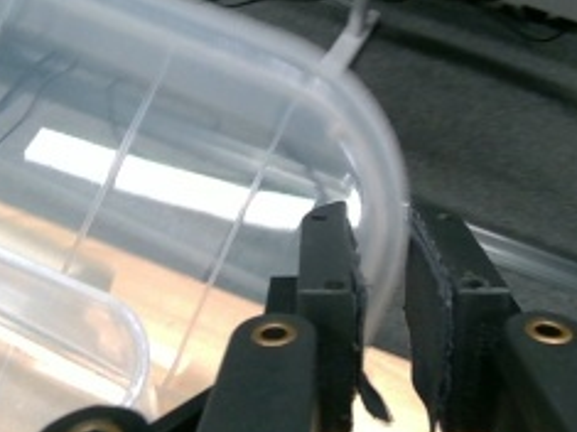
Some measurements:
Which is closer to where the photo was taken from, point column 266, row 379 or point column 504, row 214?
point column 266, row 379

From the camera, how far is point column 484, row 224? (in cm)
117.4

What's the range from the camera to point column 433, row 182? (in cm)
123.0

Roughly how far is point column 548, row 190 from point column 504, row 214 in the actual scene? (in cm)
15.6

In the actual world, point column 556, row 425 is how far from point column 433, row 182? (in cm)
122.0

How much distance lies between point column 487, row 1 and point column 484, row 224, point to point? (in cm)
89.2

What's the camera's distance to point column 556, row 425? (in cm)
5.5

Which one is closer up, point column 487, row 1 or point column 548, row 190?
point column 548, row 190

